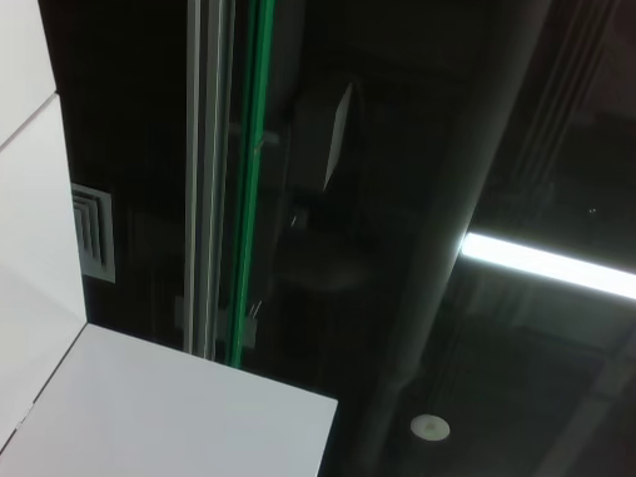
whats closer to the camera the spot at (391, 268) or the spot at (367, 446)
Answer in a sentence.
Between the spot at (391, 268) and the spot at (367, 446), the one that comes first in depth is the spot at (391, 268).

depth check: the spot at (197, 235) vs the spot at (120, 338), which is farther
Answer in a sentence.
Given the spot at (197, 235) and the spot at (120, 338), the farther one from the lens is the spot at (197, 235).

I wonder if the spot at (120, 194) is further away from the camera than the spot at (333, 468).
No.

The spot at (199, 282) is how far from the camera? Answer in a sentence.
The photo places the spot at (199, 282) at a depth of 2.51 meters.

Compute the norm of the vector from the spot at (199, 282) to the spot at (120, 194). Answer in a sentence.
Taking depth into account, the spot at (199, 282) and the spot at (120, 194) are 0.38 meters apart.

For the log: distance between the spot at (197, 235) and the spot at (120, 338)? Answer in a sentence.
distance from the spot at (197, 235) to the spot at (120, 338) is roughly 1.30 meters

